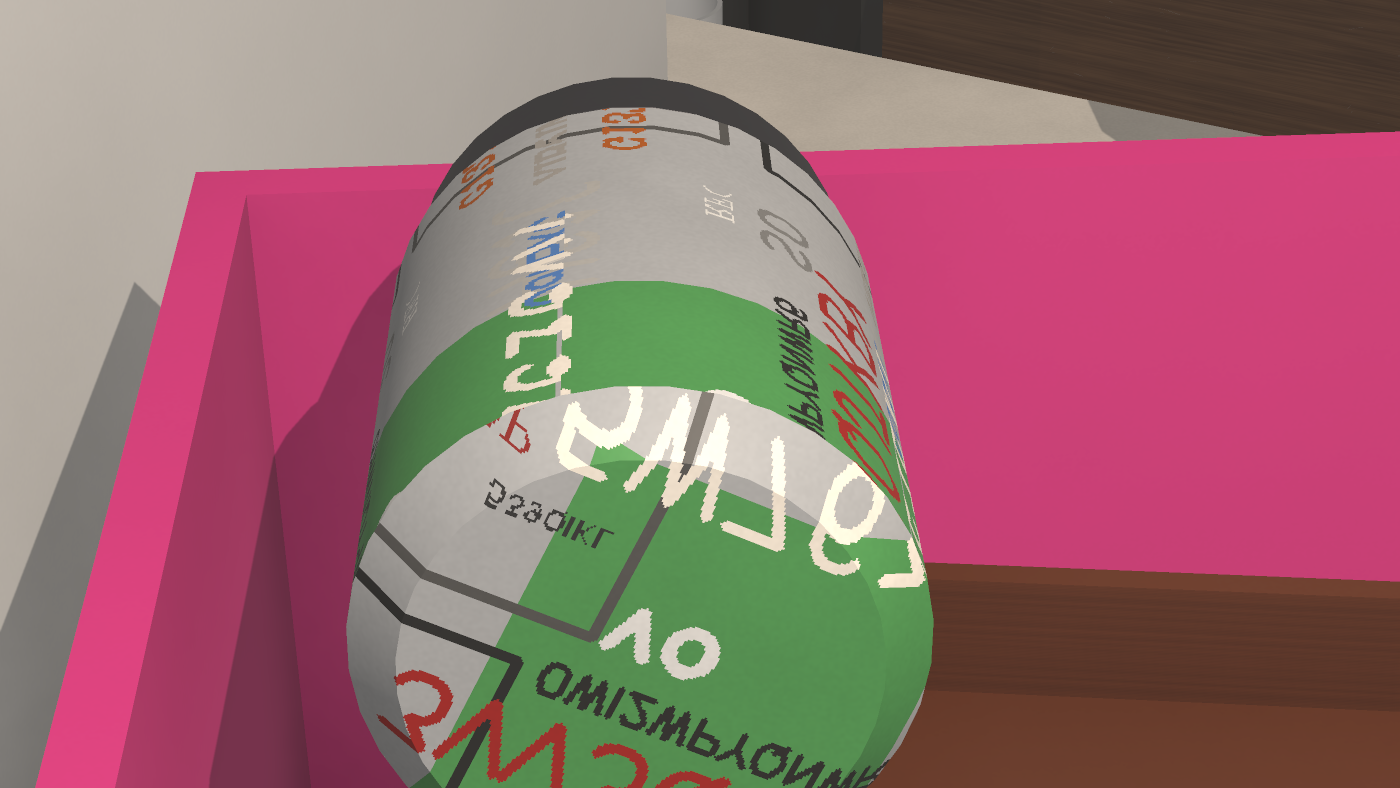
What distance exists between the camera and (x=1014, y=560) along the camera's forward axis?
475 millimetres

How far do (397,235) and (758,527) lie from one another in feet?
0.465

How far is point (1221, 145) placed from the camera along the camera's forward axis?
44.5 centimetres

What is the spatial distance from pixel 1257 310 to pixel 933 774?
0.339ft

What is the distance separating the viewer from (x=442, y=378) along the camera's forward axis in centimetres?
33.4

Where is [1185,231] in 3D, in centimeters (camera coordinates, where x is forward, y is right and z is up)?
(44.6, 7.6, 2.6)

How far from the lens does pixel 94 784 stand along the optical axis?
1.016 feet

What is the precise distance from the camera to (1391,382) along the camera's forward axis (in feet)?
1.512

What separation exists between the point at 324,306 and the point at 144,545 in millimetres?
101

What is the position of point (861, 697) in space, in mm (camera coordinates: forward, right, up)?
(326, 19, -35)

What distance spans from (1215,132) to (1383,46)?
6.704 feet

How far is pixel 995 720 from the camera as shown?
0.407 m

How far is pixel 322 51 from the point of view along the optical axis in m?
0.531

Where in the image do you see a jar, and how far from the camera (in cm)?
(636, 468), 31.1 cm

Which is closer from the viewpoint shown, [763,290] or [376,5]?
[763,290]

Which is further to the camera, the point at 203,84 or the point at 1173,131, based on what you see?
the point at 1173,131

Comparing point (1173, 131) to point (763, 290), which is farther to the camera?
point (1173, 131)

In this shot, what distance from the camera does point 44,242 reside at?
0.450m
